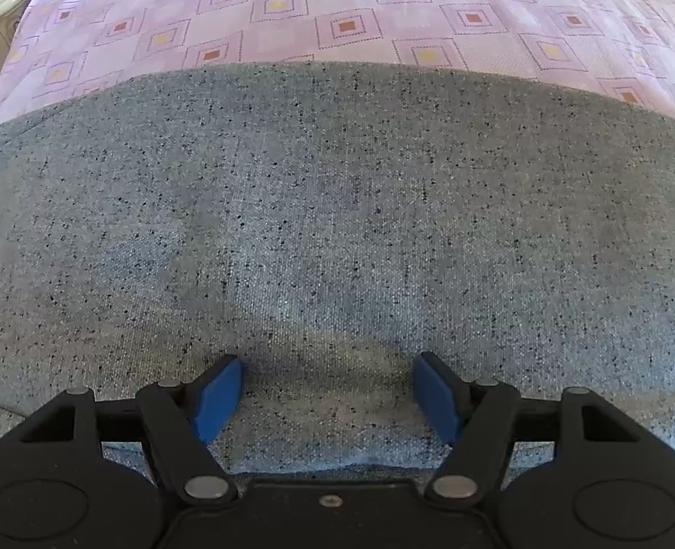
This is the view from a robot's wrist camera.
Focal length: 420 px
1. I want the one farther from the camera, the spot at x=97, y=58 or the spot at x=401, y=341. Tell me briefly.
Probably the spot at x=97, y=58.
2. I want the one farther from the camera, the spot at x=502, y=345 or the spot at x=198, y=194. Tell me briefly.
Probably the spot at x=198, y=194.
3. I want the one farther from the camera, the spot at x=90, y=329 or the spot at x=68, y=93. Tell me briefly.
Probably the spot at x=68, y=93.
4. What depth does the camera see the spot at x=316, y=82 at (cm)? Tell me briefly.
About 19.9 centimetres from the camera.
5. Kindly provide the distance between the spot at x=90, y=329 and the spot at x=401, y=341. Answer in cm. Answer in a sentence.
I'd say 12.7 centimetres.
